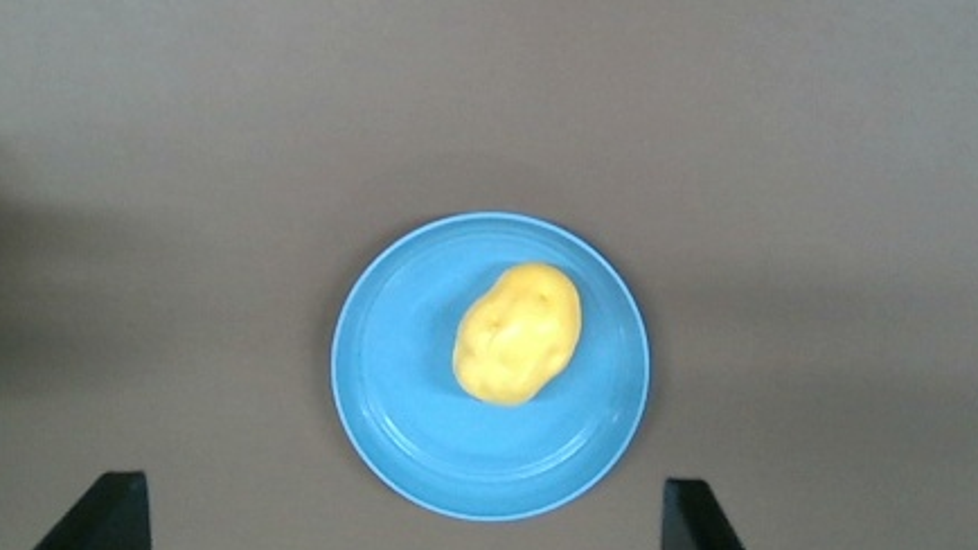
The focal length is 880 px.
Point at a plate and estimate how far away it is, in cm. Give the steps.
Position in the image: (469, 458)
Edges: (332, 366), (647, 366)
Apparent span = 647 - 332 = 315 px
Real span: about 19.9 cm
Distance from the camera = focal length * real span / apparent span = 880 * 19.9 / 315 = 55.6 cm
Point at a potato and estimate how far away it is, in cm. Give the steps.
Position in the image: (519, 332)
Edges: (468, 391), (571, 280)
Apparent span = sqrt((571 - 468)^2 + (391 - 280)^2) = 151 px
Real span: about 9.1 cm
Distance from the camera = focal length * real span / apparent span = 880 * 9.1 / 151 = 53.0 cm
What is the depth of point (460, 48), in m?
0.549
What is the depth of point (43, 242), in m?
0.565
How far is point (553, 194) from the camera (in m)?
0.557
